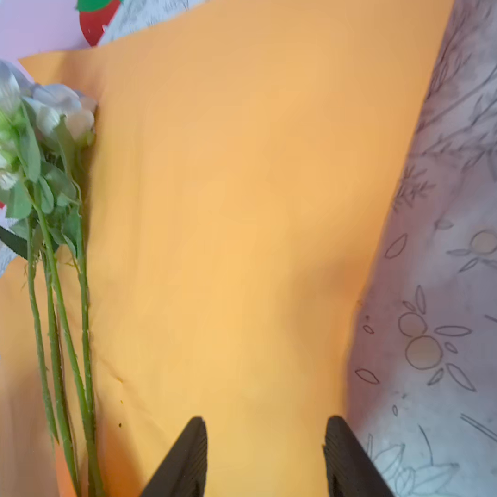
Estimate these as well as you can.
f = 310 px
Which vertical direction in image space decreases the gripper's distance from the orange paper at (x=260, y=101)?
up

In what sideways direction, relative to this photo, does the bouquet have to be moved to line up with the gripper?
right

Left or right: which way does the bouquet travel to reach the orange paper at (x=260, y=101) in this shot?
right

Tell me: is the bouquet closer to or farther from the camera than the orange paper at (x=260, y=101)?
farther

